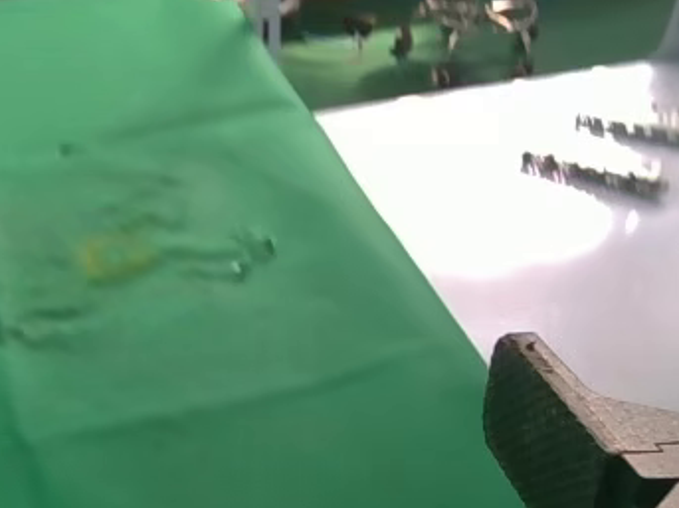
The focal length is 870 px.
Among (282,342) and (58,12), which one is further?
(58,12)

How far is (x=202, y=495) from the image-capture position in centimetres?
40.9

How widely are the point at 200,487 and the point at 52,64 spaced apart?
1.485 ft

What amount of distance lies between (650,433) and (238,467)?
323 mm

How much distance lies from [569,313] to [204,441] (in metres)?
0.352

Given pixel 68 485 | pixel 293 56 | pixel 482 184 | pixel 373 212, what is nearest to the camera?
pixel 68 485

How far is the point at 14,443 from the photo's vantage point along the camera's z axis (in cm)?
41.9

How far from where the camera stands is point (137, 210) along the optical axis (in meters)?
0.579

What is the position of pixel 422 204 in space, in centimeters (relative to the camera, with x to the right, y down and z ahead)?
(6.8, -4.2, 78.4)

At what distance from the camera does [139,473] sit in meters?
0.414

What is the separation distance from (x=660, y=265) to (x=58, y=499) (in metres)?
0.529

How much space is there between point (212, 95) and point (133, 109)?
2.60 inches

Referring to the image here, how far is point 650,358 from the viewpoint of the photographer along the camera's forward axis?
66.1cm

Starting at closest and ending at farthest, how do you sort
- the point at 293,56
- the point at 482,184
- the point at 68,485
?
the point at 68,485 < the point at 482,184 < the point at 293,56

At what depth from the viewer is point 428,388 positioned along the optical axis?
47.8 cm

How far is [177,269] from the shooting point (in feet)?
1.754

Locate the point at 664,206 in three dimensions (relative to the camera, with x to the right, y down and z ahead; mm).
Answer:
(271, -39, 807)

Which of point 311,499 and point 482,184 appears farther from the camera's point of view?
point 482,184

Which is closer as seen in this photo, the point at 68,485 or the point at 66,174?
the point at 68,485

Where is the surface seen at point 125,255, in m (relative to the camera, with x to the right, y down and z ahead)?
(-0.137, 0.001, 0.541)

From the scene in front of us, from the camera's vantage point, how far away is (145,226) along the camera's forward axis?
1.859ft

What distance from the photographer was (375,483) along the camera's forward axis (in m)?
0.426

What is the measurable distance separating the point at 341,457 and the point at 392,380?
6.2 centimetres
